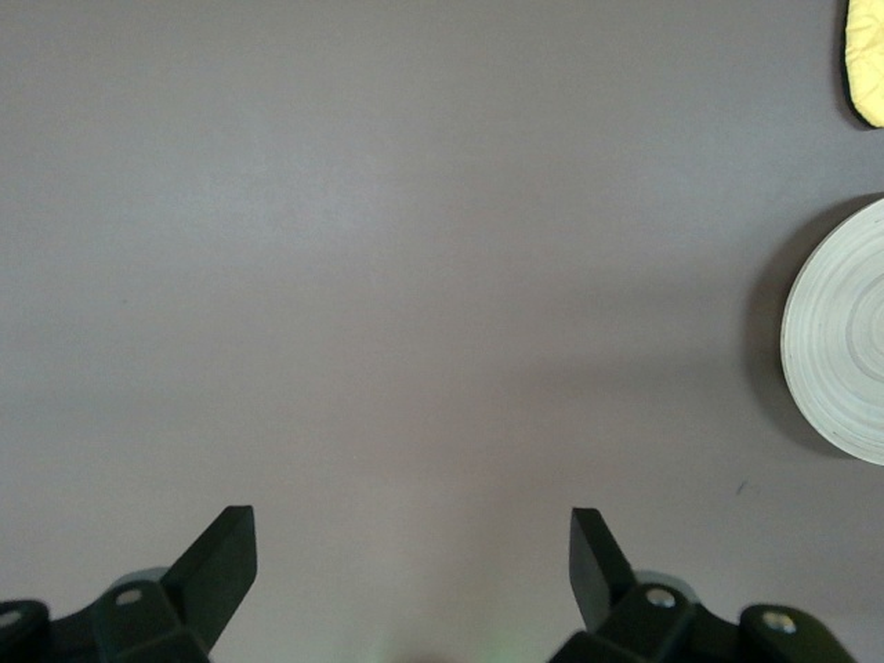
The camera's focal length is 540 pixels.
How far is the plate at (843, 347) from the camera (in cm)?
59.8
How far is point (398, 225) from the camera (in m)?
0.586
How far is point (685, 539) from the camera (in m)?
0.645
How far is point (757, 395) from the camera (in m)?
0.612
